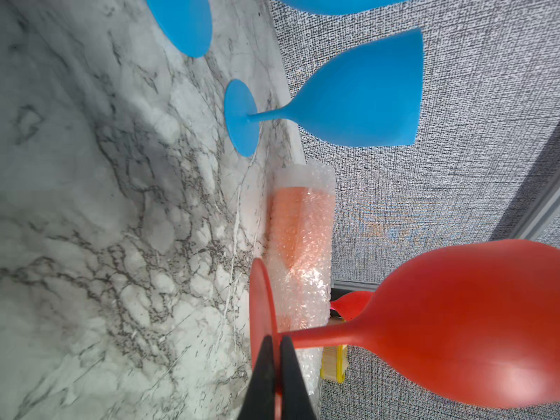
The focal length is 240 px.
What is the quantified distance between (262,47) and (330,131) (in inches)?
7.08

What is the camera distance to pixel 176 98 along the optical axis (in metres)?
0.171

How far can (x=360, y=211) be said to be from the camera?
66.9 cm

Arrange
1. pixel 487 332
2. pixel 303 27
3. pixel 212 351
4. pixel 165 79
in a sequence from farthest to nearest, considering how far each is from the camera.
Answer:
pixel 303 27 > pixel 212 351 > pixel 165 79 > pixel 487 332

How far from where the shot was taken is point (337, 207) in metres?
0.674

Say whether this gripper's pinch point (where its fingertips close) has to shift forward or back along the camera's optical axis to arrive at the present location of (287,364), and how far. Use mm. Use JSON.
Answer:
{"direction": "back", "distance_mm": 20}

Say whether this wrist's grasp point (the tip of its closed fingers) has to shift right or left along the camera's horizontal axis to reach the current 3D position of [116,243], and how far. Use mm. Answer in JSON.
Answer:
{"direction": "left", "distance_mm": 88}

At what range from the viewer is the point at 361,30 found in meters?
0.388

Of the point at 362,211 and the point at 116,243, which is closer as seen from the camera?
the point at 116,243

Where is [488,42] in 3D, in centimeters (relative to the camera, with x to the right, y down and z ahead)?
(30.9, -23.3, 36.5)

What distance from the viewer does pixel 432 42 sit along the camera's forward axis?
38.3 centimetres

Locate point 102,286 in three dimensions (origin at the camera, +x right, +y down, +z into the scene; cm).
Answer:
(-9.5, 3.8, 12.0)

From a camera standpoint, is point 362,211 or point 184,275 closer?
point 184,275

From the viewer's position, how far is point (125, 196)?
133mm

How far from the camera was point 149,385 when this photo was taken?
147 mm

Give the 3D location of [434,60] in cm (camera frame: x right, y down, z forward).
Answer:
(25.2, -22.8, 39.8)

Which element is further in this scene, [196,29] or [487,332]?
[196,29]

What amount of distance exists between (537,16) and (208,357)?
1.848 feet

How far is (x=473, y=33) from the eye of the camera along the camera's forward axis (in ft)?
1.191

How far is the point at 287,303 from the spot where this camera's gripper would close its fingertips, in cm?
18.9

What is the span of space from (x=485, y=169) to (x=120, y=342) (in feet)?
2.130

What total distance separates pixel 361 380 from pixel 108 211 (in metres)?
0.924

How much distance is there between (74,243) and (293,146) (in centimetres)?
37.2

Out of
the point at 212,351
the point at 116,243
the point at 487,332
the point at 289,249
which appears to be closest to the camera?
the point at 487,332

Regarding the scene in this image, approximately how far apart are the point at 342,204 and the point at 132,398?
600 mm

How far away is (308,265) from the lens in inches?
10.96

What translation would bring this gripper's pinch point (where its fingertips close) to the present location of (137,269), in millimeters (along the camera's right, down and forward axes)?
(-84, -18, 46)
